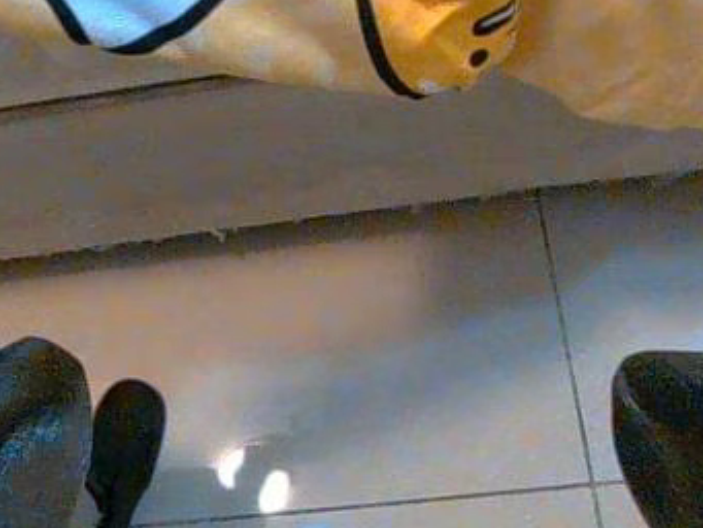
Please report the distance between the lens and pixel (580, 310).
28.0 in.

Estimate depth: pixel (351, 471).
27.0 in.

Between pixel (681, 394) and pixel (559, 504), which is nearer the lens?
Pixel (681, 394).

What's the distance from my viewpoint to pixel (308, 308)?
28.7 in.

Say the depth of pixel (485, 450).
26.8 in.

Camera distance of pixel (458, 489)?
26.5 in.

